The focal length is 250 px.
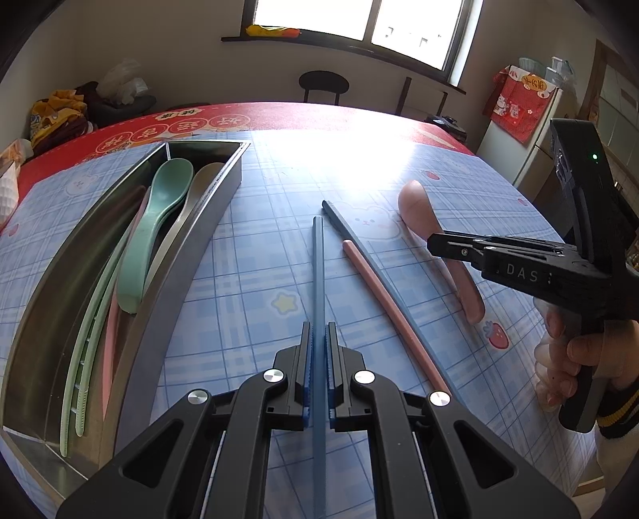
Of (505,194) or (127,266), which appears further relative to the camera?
(505,194)

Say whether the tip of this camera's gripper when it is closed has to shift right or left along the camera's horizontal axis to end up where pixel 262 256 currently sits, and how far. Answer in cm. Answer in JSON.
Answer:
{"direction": "left", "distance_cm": 3.7}

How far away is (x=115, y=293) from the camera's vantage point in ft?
0.369

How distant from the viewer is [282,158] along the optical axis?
0.266 meters

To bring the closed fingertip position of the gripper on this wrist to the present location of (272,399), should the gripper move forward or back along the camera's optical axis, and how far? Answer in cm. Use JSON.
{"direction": "back", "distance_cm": 6.1}

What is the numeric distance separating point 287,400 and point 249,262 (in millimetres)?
107

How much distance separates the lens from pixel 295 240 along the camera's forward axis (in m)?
0.182

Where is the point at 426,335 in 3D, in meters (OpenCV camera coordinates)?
(0.071, 0.046, 0.145)

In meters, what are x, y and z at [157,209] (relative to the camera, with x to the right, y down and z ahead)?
(-0.117, -0.041, 0.148)

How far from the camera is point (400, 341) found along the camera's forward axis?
14.0 cm

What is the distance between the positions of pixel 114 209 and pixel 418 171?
1.195 ft

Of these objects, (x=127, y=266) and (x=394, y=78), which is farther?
(x=394, y=78)

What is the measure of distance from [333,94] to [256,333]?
1.311 meters

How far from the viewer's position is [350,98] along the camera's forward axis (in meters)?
1.126

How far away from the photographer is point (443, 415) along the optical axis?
0.179 feet

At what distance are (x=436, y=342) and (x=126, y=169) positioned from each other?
1.198ft

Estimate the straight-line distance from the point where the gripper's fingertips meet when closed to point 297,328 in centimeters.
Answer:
1.3

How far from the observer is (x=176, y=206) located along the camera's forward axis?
0.167 metres

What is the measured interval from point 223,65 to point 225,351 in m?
1.242

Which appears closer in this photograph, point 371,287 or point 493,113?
point 371,287

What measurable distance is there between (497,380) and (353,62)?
4.656 feet

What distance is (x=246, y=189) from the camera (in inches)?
8.47

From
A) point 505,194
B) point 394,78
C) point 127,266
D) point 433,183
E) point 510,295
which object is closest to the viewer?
point 127,266

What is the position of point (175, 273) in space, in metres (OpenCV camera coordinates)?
(-0.072, 0.004, 0.109)

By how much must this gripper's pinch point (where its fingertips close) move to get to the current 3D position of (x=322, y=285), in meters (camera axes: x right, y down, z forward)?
(0.003, -0.022, 0.025)

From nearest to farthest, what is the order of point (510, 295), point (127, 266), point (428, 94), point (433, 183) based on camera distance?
point (127, 266) < point (510, 295) < point (433, 183) < point (428, 94)

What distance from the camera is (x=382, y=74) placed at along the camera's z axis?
1042 mm
